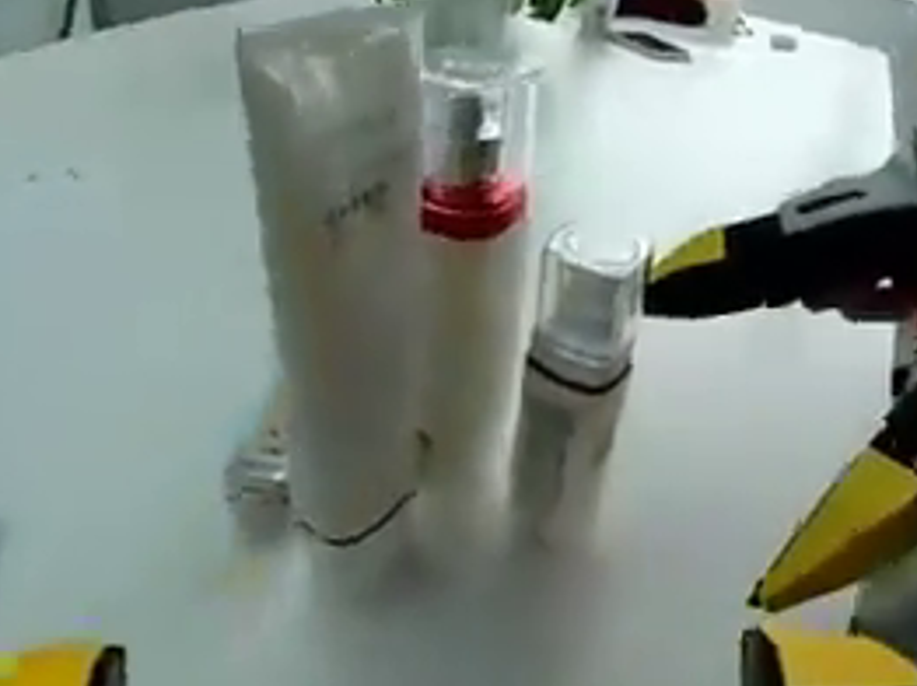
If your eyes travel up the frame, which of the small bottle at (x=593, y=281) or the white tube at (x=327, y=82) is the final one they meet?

the white tube

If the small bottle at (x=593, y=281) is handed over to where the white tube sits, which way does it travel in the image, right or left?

left

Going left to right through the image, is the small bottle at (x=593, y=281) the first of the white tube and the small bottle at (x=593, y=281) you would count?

no

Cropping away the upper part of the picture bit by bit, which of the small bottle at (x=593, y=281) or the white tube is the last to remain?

the small bottle

